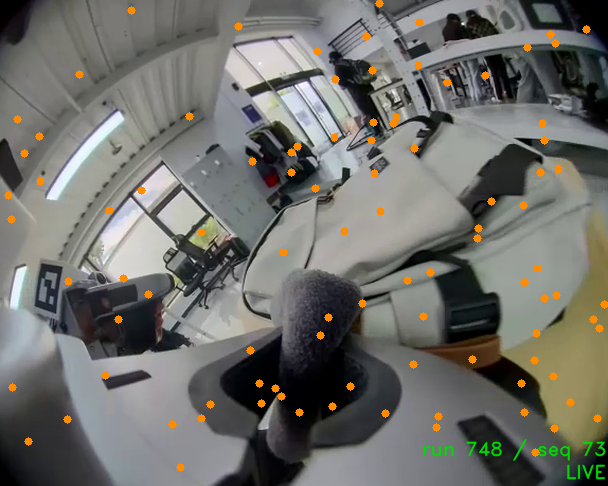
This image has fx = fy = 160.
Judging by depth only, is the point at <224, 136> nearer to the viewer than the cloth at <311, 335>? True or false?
false
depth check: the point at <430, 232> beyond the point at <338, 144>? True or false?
false
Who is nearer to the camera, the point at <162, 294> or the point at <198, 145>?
point at <162, 294>
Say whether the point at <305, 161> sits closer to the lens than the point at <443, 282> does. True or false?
false
